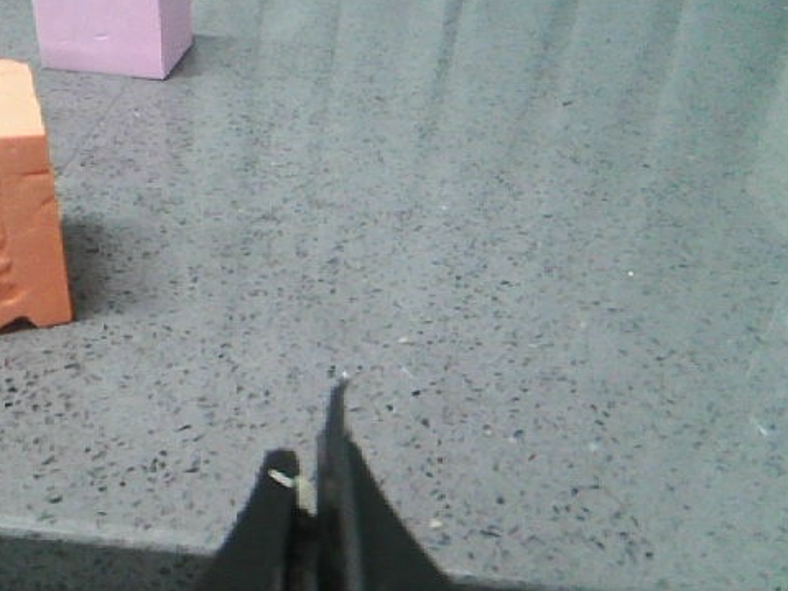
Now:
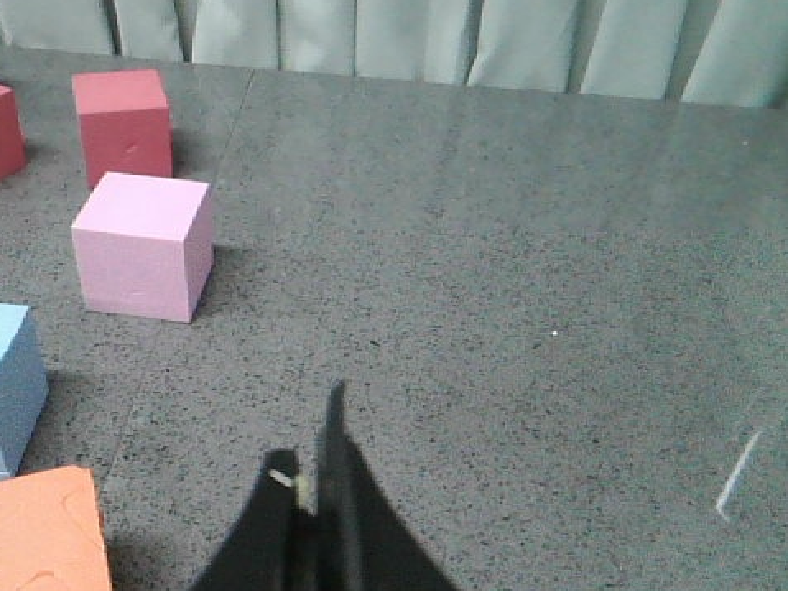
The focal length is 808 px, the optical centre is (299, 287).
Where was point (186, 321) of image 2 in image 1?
[160, 78]
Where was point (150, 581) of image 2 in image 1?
[107, 252]
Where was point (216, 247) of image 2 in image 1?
[196, 33]
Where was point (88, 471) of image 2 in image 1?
[24, 65]
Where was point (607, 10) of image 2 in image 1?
out of view
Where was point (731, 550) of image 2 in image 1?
out of view
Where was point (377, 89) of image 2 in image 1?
out of view
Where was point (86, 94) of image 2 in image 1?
out of view
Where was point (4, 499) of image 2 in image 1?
out of view
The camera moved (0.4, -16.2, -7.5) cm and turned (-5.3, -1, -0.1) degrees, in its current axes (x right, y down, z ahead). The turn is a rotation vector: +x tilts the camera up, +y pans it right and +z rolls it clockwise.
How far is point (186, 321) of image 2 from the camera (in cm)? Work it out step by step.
In image 1: (160, 78)
Lens distortion: small
Corrected for the turn = (160, 78) rotated by (5.3, 1, 0.1) degrees = (171, -3)
Shift in y = -3 - 321 = -324 px
Pixels from centre = -3 - 287 = -290 px
Depth = (focal length * move down - pixels from centre * move ahead) / shift = (808 * (-16.2) - (-290) * (-7.5)) / (-324) = (-13089.6 - 2175) / (-324) = -15264.6 / (-324) = 47.1 cm
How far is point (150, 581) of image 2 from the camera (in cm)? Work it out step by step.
In image 1: (107, 252)
Lens distortion: small
Corrected for the turn = (107, 252) rotated by (5.3, 1, 0.1) degrees = (120, 177)
Shift in y = 177 - 581 = -404 px
Pixels from centre = 177 - 287 = -110 px
Depth = (focal length * move down - pixels from centre * move ahead) / shift = (808 * (-16.2) - (-110) * (-7.5)) / (-404) = (-13089.6 - 825) / (-404) = -13914.6 / (-404) = 34.4 cm
